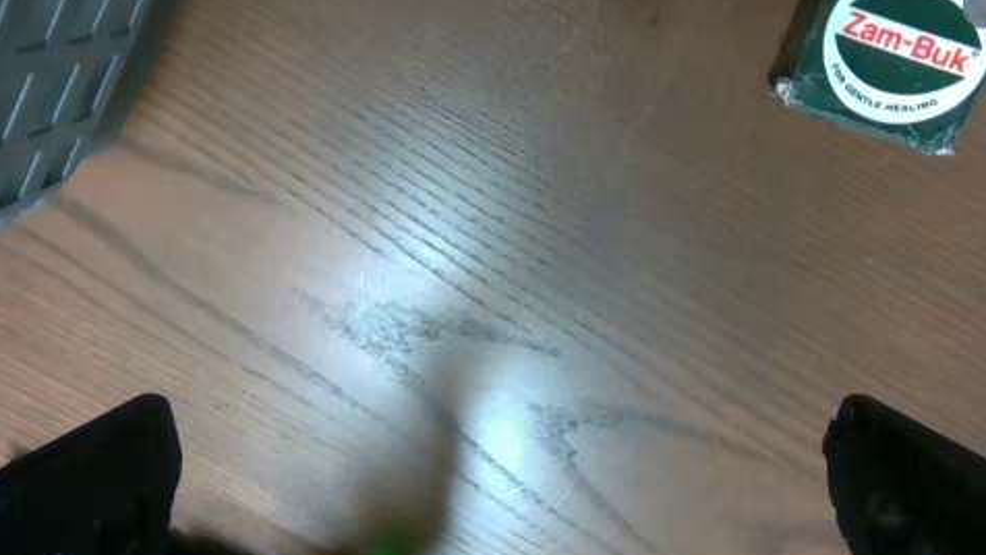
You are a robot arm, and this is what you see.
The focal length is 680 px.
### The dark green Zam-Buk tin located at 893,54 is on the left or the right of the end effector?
Right.

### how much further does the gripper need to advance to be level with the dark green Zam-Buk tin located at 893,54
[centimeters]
16 centimeters.

